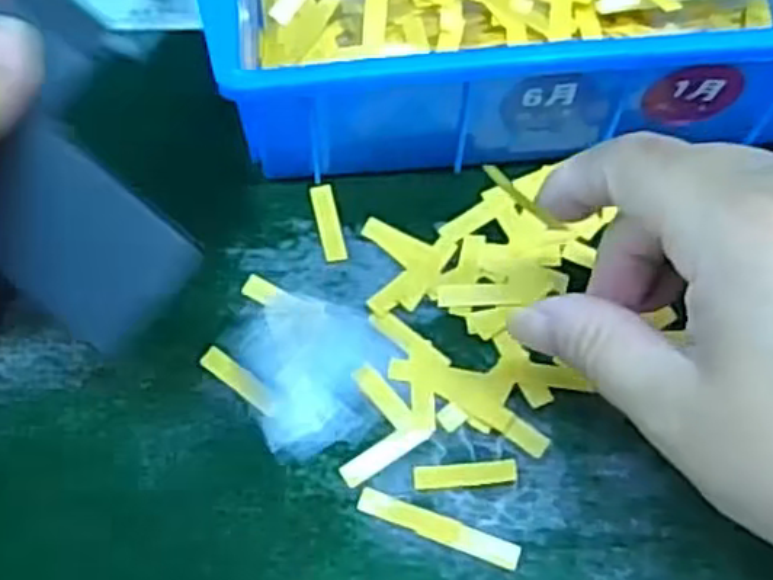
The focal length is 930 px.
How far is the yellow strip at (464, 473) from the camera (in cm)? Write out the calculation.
Opposite edges: (412, 480), (518, 471)
True span ≈ 3.1 cm
Apparent span = sqrt((518 - 412)^2 + (480 - 471)^2) = 106 px
Distance from the camera = focal length * true span / apparent span = 930 * 3.1 / 106 = 27.2 cm
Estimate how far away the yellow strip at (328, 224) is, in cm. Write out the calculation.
Opposite edges: (319, 184), (337, 263)
True span ≈ 2.7 cm
Apparent span = sqrt((337 - 319)^2 + (263 - 184)^2) = 81 px
Distance from the camera = focal length * true span / apparent span = 930 * 2.7 / 81 = 31.0 cm
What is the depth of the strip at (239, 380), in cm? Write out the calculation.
Opposite edges: (203, 353), (270, 407)
True span ≈ 2.7 cm
Apparent span = sqrt((270 - 203)^2 + (407 - 353)^2) = 86 px
Distance from the camera = focal length * true span / apparent span = 930 * 2.7 / 86 = 29.2 cm
